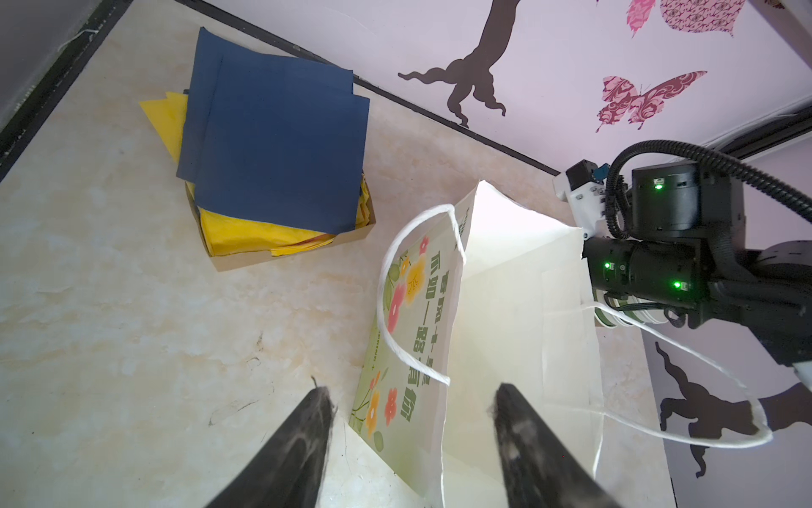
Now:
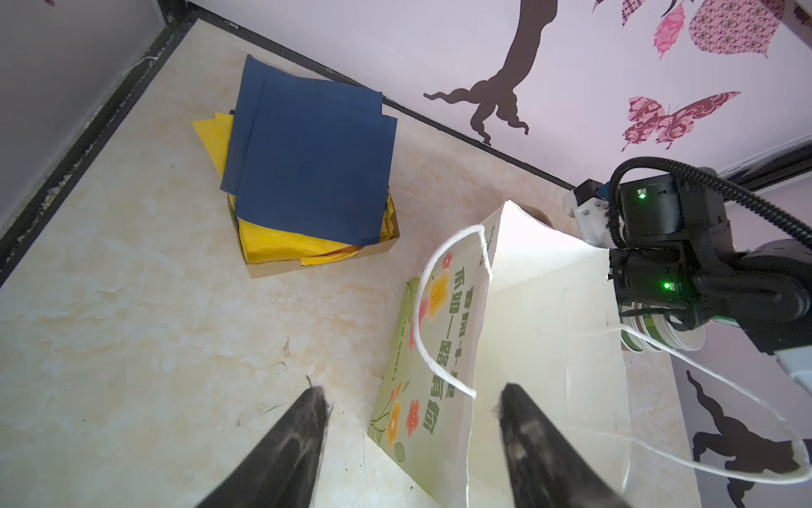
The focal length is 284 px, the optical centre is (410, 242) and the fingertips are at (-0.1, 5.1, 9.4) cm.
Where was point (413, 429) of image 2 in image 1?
[391, 417]
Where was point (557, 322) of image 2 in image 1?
[533, 303]
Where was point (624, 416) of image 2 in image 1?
[597, 392]
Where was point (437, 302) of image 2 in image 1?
[414, 287]
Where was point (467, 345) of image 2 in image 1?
[442, 331]
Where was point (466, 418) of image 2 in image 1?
[441, 406]
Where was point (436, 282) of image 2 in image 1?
[413, 268]
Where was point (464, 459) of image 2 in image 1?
[439, 447]
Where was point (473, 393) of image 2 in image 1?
[447, 380]
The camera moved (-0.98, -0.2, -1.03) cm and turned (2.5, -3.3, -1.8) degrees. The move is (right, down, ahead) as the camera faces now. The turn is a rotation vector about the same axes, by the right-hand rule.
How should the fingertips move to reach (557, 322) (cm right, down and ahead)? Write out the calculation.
In image 1: (533, 303)
Lens distortion: small
Corrected for the turn = (533, 303) rotated by (-2.5, 3.3, 1.8) degrees = (552, 322)
Disparity in x = 552 - 557 = -5 px, too small to triangulate
Depth ~ 29.0 cm
Right of the camera ~ 15.0 cm
Down from the camera ~ 7.7 cm
Offset = (right, down, depth) - fingertips = (15.0, 7.7, 29.0) - (-0.1, 5.1, 9.4) = (15.1, 2.6, 19.6) cm
Would closing now pinch that exact spot? no
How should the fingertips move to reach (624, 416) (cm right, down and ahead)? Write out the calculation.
In image 1: (597, 392)
Lens distortion: small
Corrected for the turn = (597, 392) rotated by (-2.5, 3.3, 1.8) degrees = (621, 421)
Disparity in y = 421 - 416 = 5 px, too small to triangulate
Depth ~ 20.8 cm
Right of the camera ~ 15.7 cm
Down from the camera ~ 12.0 cm
Offset = (right, down, depth) - fingertips = (15.7, 12.0, 20.8) - (-0.1, 5.1, 9.4) = (15.8, 6.9, 11.4) cm
Would closing now pinch that exact spot? no
